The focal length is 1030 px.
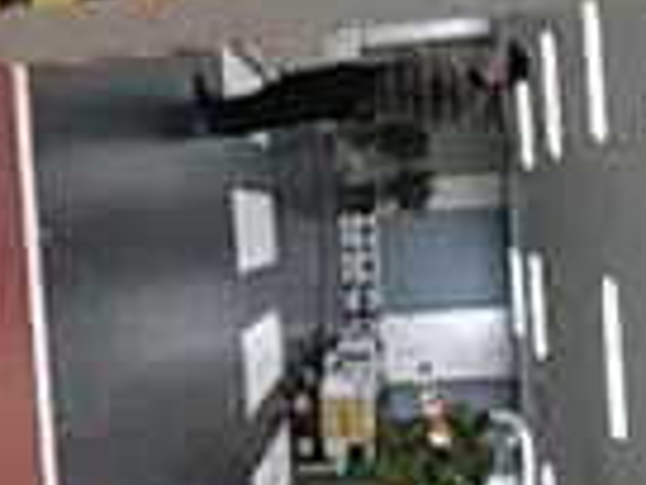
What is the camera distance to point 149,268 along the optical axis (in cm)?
432.6

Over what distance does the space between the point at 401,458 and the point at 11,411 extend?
6646mm

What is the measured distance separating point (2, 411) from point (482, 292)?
11.15 metres

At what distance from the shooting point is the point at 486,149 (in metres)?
13.35

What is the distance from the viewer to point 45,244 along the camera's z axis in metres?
3.10

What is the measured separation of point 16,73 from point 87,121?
626mm

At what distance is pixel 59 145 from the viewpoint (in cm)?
324.6

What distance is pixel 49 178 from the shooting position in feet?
10.38

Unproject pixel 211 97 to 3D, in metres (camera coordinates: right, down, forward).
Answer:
(-0.658, -0.840, 5.943)

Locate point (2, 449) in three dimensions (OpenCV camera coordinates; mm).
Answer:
(-868, 560, 2703)

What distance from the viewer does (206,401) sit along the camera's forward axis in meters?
5.33

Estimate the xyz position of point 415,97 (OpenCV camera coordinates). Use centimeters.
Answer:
(47.8, -77.5, 560.3)

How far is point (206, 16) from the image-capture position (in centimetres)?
231.1

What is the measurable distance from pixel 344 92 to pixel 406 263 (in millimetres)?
7992

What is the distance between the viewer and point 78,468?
3293 millimetres

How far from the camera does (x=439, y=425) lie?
30.488 feet
